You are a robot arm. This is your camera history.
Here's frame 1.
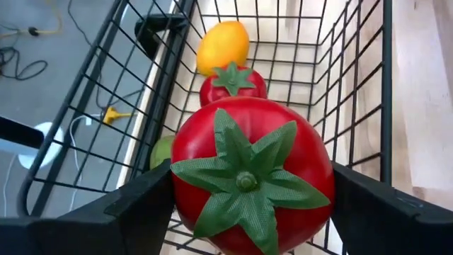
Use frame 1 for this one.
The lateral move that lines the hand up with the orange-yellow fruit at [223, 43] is 1.6 centimeters to the left.
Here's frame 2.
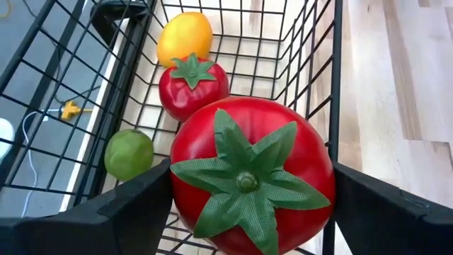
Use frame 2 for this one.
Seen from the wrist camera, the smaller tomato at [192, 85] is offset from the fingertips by 4.3 centimeters to the left.
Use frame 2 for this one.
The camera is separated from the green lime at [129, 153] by 21.7 centimeters.
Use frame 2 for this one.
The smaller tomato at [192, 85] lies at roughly 20.6 centimeters from the camera.
